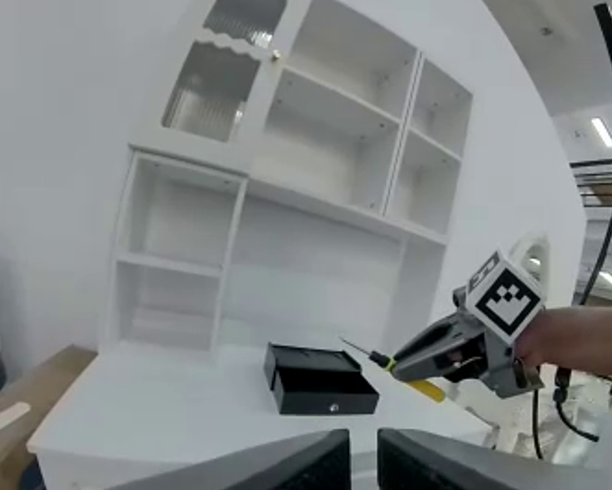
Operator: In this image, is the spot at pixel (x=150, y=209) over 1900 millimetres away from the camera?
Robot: no
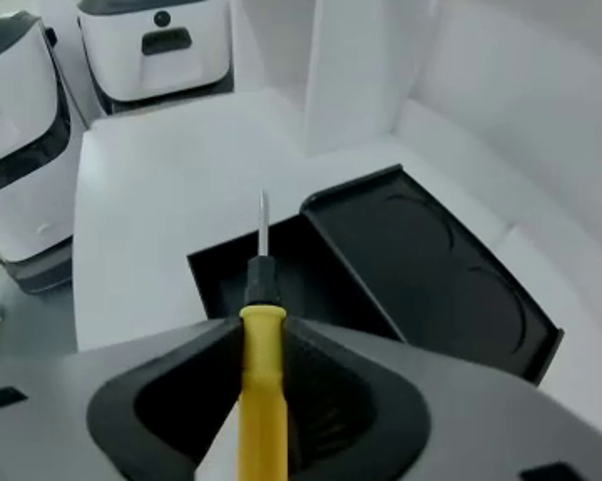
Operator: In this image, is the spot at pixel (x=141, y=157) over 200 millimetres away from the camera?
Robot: yes
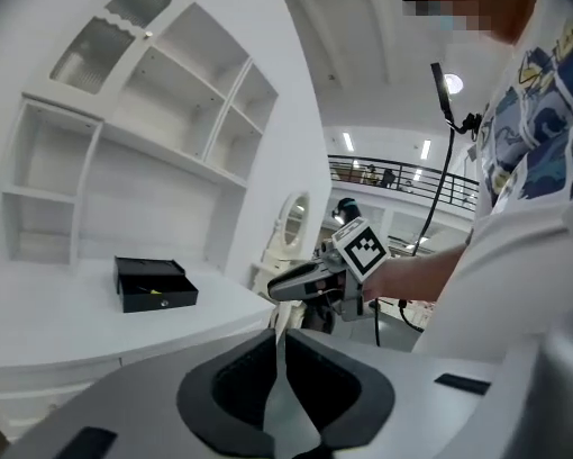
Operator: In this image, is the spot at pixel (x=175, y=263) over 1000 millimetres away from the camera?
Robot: no
